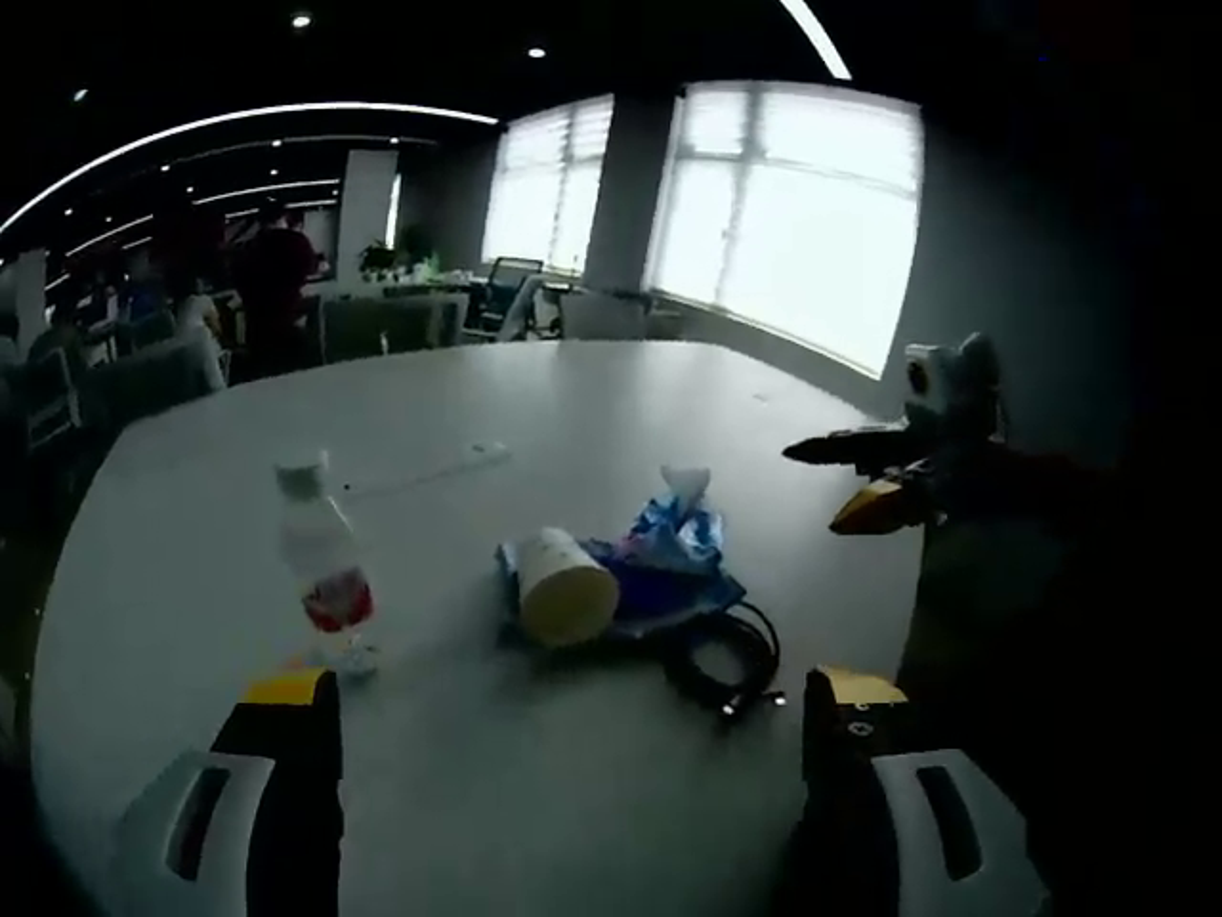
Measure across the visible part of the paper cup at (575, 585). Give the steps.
Actual size ≈ 7.0 cm
Endpoints: (520, 589), (617, 583)
Apparent size = √((617 − 520)² + (589 − 583)²) = 97 px
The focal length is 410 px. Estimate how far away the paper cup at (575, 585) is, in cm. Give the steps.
Depth = focal length × actual size / apparent size = 410 × 7.0 / 97 = 29.6 cm
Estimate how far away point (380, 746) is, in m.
0.199
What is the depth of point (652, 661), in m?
0.295
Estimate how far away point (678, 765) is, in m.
0.221
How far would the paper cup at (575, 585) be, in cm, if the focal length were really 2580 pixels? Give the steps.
Depth = focal length × actual size / apparent size = 2580 × 7.0 / 97 = 186.2 cm
